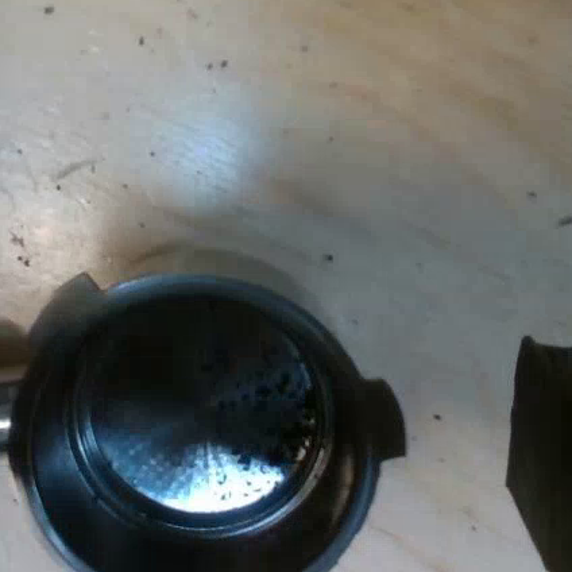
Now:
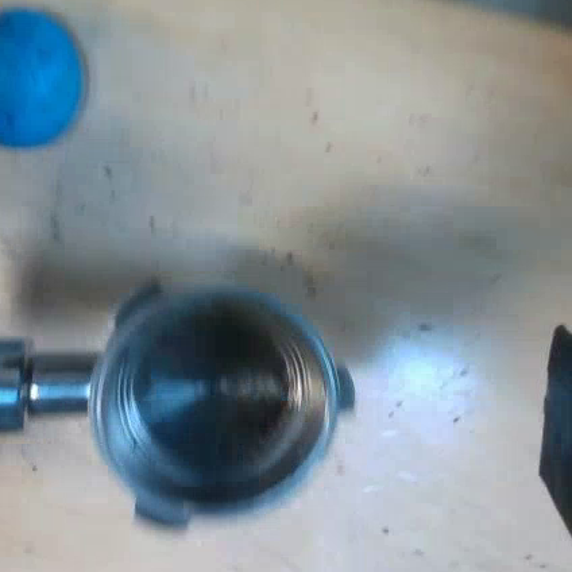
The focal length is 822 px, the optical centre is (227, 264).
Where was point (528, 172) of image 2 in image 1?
[384, 50]
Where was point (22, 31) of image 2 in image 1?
out of view
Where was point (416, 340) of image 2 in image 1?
hidden
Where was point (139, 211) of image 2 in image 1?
out of view
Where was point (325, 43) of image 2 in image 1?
out of view
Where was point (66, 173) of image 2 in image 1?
out of view
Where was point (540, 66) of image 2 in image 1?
out of view
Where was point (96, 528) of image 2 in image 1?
out of view
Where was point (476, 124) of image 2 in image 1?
out of view
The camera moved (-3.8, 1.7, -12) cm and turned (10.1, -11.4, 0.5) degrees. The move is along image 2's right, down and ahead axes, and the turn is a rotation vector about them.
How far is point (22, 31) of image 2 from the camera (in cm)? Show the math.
Same point in image 1: out of view, so can't triangulate
Depth by eye ≈ 28.8 cm
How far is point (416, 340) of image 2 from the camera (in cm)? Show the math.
Same point in image 1: hidden, so can't triangulate
Depth by eye ≈ 28.2 cm
